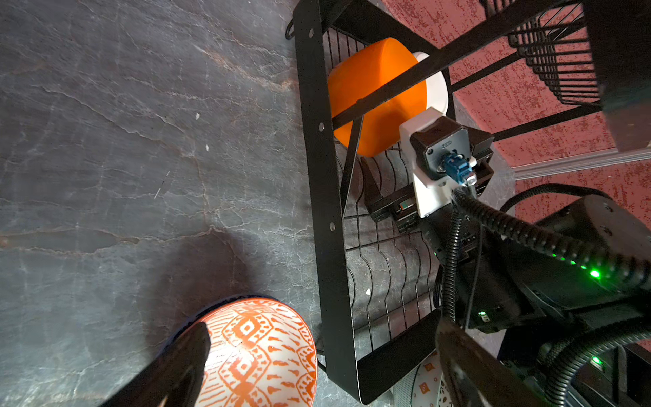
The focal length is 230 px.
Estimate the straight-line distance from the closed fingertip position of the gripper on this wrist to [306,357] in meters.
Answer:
0.116

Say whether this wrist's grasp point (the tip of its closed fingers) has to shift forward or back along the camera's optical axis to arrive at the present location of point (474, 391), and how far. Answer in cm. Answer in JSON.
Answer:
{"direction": "back", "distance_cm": 1.9}

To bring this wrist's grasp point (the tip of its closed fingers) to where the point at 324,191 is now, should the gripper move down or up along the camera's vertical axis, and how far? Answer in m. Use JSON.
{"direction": "up", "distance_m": 0.061}

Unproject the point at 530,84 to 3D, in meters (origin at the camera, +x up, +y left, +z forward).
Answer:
(0.251, -0.474, 0.521)

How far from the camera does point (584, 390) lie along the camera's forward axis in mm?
163

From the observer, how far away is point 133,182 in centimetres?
18.7

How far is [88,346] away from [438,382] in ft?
1.081

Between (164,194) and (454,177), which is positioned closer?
(454,177)

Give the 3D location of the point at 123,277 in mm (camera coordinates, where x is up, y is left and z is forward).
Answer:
(-55, 155, 177)

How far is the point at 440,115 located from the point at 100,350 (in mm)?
299

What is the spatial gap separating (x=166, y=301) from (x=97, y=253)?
0.060 meters

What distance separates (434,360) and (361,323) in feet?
0.317

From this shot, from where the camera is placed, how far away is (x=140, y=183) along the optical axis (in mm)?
189

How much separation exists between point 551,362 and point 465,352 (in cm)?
16.4

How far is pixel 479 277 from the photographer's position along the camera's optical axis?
0.197 m

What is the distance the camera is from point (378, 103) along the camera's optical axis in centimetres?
18.2

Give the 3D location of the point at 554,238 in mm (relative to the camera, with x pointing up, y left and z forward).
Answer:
(-18, -119, 117)

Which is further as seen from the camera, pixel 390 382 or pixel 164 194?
pixel 390 382

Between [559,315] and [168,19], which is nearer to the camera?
[559,315]

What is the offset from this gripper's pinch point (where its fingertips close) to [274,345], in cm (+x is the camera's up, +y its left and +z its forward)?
(-6.8, 4.2, 10.9)

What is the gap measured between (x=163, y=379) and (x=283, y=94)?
0.272 meters

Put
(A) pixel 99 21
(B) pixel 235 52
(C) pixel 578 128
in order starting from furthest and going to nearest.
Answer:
(C) pixel 578 128, (B) pixel 235 52, (A) pixel 99 21

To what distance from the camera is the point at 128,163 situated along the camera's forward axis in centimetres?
18.6

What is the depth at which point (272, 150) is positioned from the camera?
0.262 m

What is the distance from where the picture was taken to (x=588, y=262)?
0.108 meters

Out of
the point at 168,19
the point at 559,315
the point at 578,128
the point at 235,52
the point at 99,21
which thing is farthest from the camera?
the point at 578,128

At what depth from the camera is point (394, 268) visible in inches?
13.75
